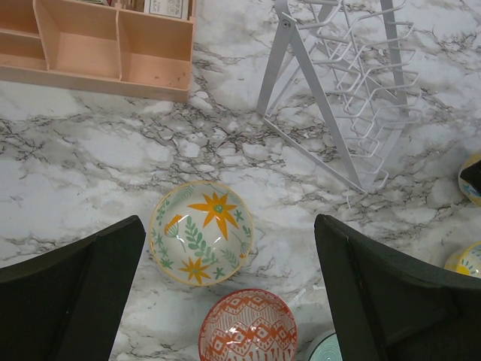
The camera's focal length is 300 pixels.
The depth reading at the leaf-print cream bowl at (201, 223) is 389 mm.
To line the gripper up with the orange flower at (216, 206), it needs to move 27 mm left.
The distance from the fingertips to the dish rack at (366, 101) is 330 mm.
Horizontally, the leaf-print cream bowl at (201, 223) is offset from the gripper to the left.
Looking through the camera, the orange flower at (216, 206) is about 388 mm away.
